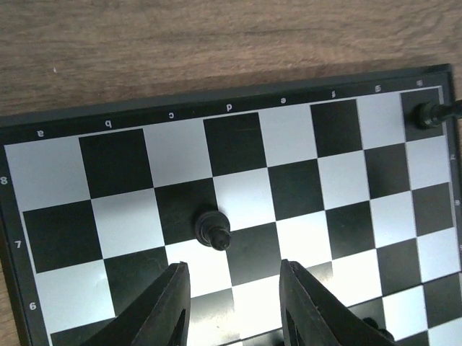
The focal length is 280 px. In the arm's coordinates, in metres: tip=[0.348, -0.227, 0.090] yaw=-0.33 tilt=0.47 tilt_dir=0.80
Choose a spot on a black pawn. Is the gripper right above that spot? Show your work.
Black pawn: pixel (212, 227)
Going straight down, the gripper lands at: (220, 252)
Gap right in the picture ≈ -0.002 m
Gap up in the picture ≈ 0.008 m
Picture right, in the arm's axes = (cos(yaw), sin(yaw)) = (cos(-0.33), sin(-0.33)) = (0.946, -0.324)
Picture up, in the arm's axes = (-sin(yaw), cos(yaw)) = (0.324, 0.946)
Move = gap right · picture right + gap up · picture up = -0.002 · (0.946, -0.324) + 0.008 · (0.324, 0.946) = (0.001, 0.008) m
New position = tip + move = (0.348, -0.227) + (0.001, 0.008) = (0.349, -0.219) m
Length of the move = √(0.001² + 0.008²) = 0.008 m
Lined up (within 0.02 m)? 0.008 < 0.02, so yes
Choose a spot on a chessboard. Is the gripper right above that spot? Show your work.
Chessboard: pixel (323, 173)
Going straight down, the gripper lands at: (220, 252)
Gap right in the picture ≈ 0.066 m
Gap up in the picture ≈ 0.034 m
Picture right, in the arm's axes = (cos(yaw), sin(yaw)) = (cos(-0.33), sin(-0.33)) = (0.946, -0.324)
Picture up, in the arm's axes = (-sin(yaw), cos(yaw)) = (0.324, 0.946)
Move = gap right · picture right + gap up · picture up = 0.066 · (0.946, -0.324) + 0.034 · (0.324, 0.946) = (0.073, 0.011) m
New position = tip + move = (0.348, -0.227) + (0.073, 0.011) = (0.421, -0.216) m
Length of the move = √(0.073² + 0.011²) = 0.074 m
Lined up (within 0.02 m)? 0.074 ≥ 0.02, so no
